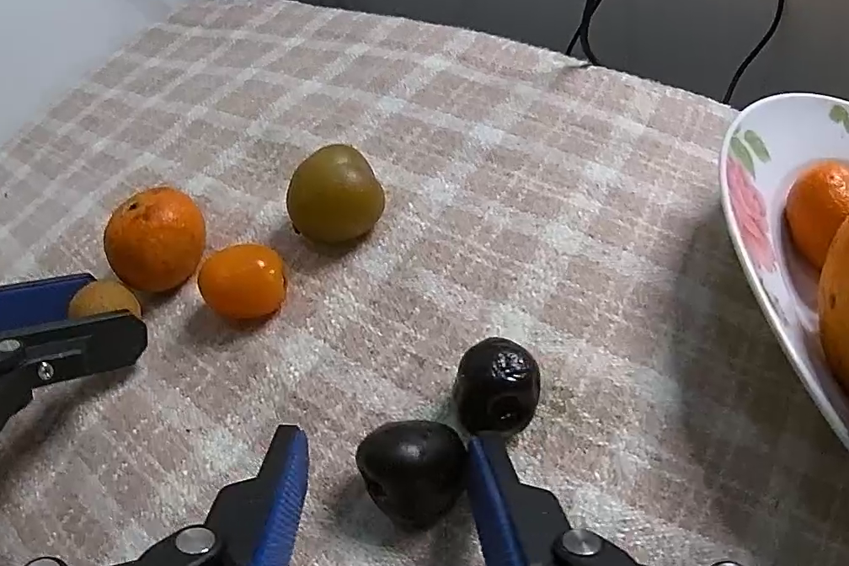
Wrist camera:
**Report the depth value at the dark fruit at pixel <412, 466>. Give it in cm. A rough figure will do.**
11 cm

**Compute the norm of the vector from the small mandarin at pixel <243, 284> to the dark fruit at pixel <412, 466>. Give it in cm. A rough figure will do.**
8 cm

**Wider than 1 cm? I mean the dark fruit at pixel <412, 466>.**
Yes

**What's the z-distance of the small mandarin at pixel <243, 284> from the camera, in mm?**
153 mm

